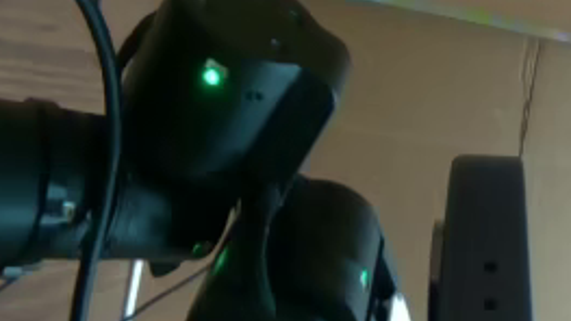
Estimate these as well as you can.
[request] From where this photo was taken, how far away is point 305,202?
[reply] Somewhere near 32 cm.
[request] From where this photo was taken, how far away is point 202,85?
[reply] Somewhere near 25 cm.
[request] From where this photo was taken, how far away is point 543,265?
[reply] Somewhere near 113 cm.
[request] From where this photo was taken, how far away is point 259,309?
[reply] Somewhere near 28 cm.
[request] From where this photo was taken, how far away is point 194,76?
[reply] Somewhere near 25 cm.
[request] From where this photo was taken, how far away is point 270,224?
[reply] Somewhere near 30 cm.
